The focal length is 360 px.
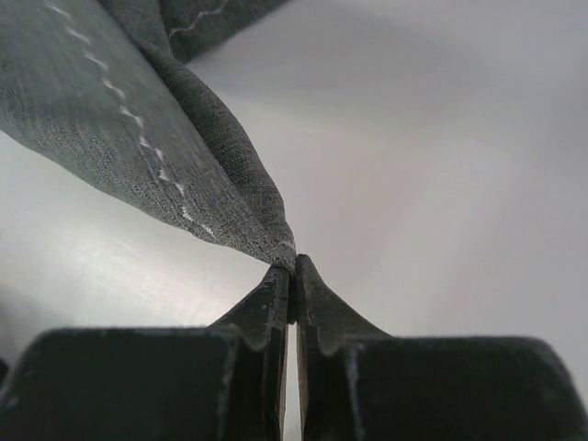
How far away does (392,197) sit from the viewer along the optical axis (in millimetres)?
273

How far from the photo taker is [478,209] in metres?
0.270

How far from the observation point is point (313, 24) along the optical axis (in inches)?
9.98

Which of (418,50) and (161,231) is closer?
(418,50)

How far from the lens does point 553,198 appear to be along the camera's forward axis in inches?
10.42

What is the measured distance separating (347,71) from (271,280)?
199 millimetres

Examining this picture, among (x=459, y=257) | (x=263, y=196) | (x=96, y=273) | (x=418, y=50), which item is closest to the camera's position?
(x=263, y=196)

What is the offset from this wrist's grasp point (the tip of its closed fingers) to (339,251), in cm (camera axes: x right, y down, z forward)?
(3.5, 0.8, 13.4)

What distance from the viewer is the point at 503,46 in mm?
248

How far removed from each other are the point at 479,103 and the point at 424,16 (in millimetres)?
72

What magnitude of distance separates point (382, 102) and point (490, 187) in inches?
4.04

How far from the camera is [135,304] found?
0.307 m

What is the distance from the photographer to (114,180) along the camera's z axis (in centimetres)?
14.5

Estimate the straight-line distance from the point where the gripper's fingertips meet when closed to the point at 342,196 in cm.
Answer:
13.6

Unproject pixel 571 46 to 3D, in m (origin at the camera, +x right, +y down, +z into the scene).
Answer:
(0.189, -0.120, 0.245)

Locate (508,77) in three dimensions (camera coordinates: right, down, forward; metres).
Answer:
(0.150, -0.101, 0.251)

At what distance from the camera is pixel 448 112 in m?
0.258

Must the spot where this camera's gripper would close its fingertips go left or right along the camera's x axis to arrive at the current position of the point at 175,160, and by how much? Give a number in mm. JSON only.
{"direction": "left", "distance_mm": 46}

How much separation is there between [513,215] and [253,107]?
0.695 ft

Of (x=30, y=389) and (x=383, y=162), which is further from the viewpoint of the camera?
(x=383, y=162)

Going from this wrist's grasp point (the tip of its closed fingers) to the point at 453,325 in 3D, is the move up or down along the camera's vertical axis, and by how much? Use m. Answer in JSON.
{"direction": "down", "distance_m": 0.068}

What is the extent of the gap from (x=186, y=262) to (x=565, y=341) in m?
0.312

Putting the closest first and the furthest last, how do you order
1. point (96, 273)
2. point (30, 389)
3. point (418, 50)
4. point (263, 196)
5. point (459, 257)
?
point (30, 389) < point (263, 196) < point (418, 50) < point (459, 257) < point (96, 273)

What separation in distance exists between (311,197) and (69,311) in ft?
0.779

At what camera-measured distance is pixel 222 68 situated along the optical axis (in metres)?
0.264

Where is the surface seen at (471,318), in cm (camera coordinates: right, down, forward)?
(14.0, 7.9, 28.6)

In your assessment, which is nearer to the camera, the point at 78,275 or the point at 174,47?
the point at 174,47
